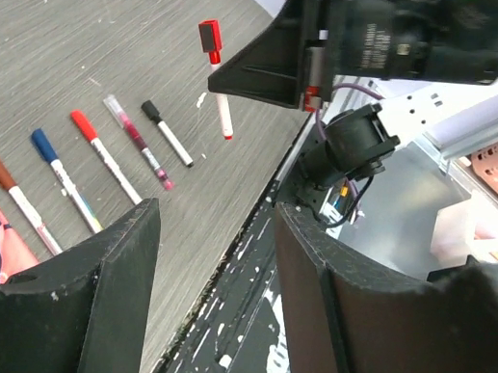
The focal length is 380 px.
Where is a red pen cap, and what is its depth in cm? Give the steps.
Position in the image: (208, 27)
Edges: (207, 21), (215, 63)
Apparent size = √((215 - 207)² + (63 - 21)²) = 43 px
Physical size ≈ 3.5 cm
Distance = focal length × physical size / apparent size = 380 × 3.5 / 43 = 30.9 cm
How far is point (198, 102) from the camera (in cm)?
55.0
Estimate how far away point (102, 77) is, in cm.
49.2
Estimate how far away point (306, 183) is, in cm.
57.1
